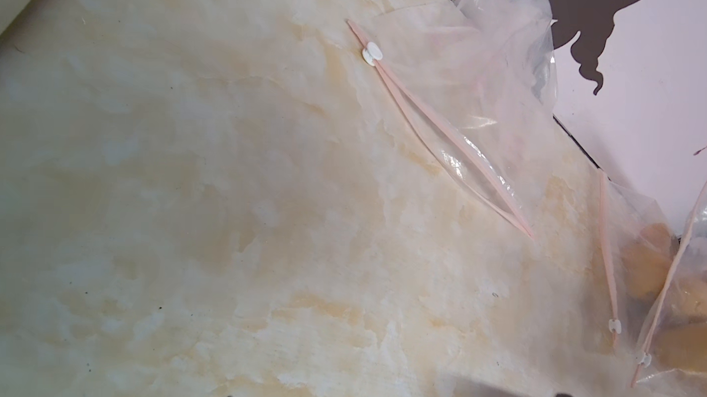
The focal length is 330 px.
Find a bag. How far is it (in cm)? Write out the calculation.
Position in the image: (464, 63)
Edges: (445, 2), (515, 225)
Size in the image = √((515 − 445)² + (225 − 2)²) = 234 px
True size ≈ 25.1 cm
Distance from the camera = focal length × true size ÷ size in the image = 330 × 25.1 ÷ 234 = 35.4 cm
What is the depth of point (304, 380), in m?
0.199
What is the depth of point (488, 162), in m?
0.366
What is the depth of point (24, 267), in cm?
13.9
